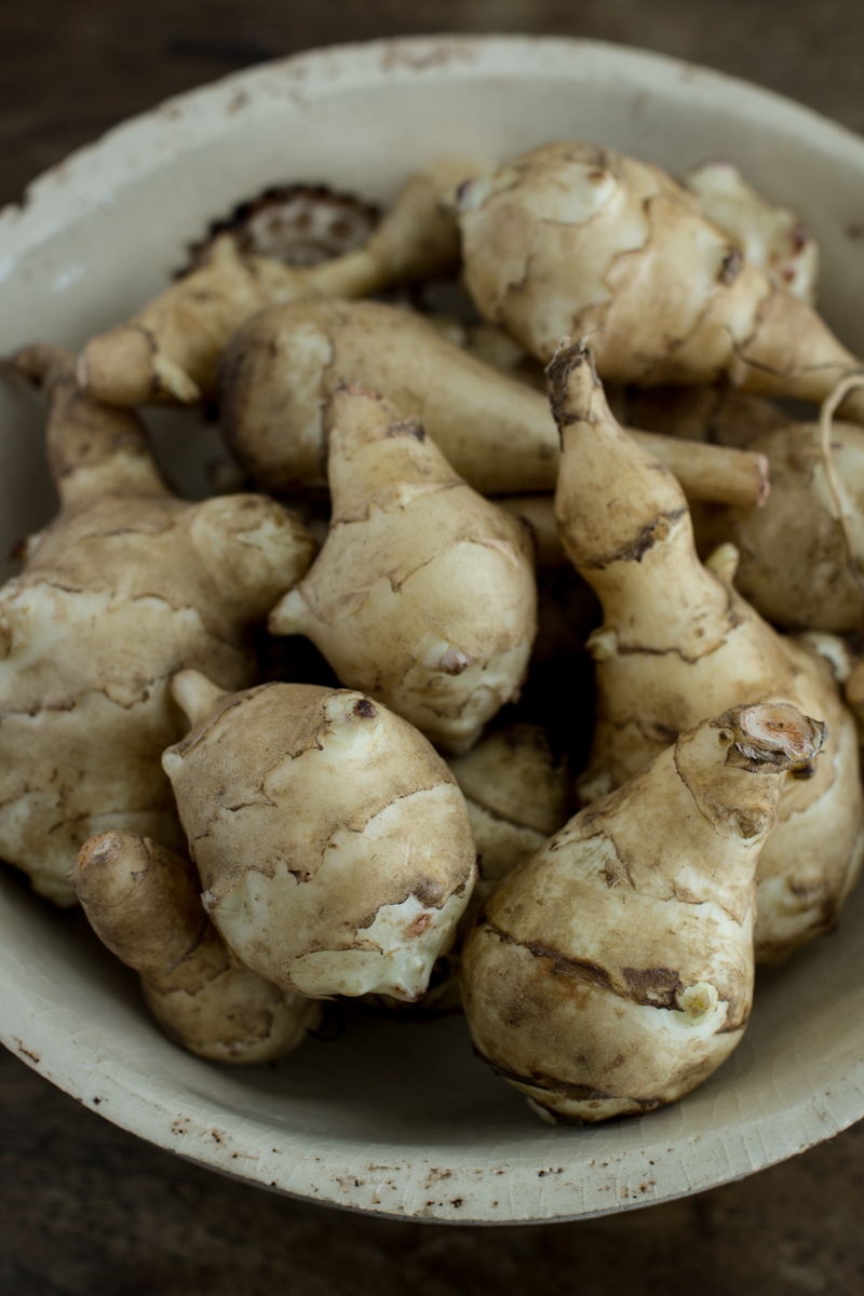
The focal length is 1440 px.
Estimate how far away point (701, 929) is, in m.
0.236
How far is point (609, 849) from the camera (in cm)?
24.2
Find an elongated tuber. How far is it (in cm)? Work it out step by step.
Position in the image: (422, 388)
Edge pixels: (225, 364), (765, 477)
Span in the image = √((765 - 225)² + (477 - 364)²) = 552 px
Real span ≈ 11.0 cm
Distance from the camera = focal length · real span / span in the image = 1440 · 11.0 / 552 = 28.7 cm
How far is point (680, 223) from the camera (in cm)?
28.5
